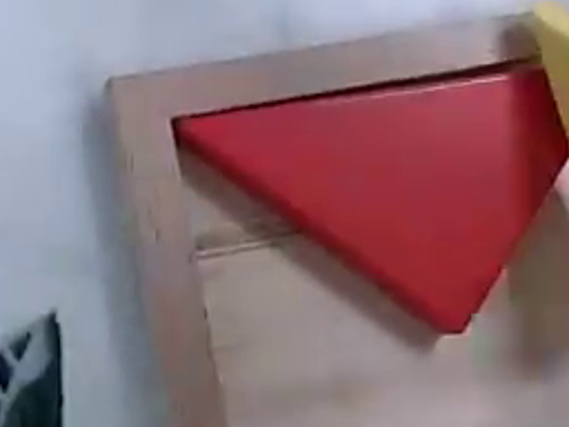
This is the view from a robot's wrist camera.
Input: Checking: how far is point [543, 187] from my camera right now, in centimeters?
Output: ~19.9 centimeters
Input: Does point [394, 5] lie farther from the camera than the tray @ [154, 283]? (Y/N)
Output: Y
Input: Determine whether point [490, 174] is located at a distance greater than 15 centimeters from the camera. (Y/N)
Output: Y
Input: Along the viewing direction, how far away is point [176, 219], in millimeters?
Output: ~173 millimeters
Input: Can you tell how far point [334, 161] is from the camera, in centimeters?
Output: ~18.3 centimeters
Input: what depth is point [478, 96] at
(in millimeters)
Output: ~195 millimeters
